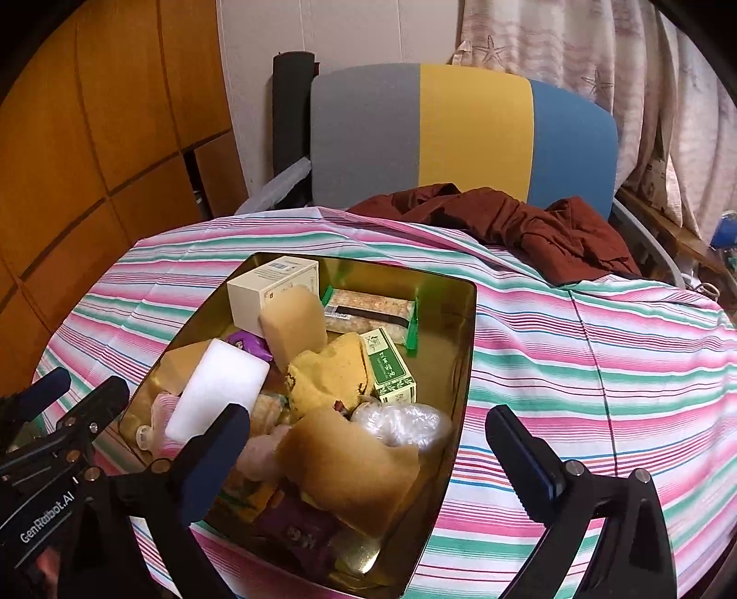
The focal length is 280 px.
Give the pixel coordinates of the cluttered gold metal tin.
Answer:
[460, 368]

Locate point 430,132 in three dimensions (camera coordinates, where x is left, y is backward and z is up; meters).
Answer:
(-0.200, -0.724, 0.593)

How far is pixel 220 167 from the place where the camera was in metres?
1.004

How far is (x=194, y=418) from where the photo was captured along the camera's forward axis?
16.9 cm

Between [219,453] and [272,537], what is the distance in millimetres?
110

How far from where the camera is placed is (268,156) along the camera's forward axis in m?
1.137

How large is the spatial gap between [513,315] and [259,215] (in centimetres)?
48.7

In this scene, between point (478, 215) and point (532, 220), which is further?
point (478, 215)

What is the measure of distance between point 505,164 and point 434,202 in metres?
0.462

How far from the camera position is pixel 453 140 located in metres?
0.723

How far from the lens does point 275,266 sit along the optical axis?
0.961ft

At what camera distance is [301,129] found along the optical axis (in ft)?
2.833

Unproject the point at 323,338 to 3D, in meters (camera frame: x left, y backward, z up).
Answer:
(0.042, -0.268, -0.016)

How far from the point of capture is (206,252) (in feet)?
1.496

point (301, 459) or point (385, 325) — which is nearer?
point (301, 459)

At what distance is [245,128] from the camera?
1024mm

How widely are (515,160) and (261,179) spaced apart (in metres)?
1.155

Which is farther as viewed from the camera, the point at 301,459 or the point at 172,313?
the point at 172,313
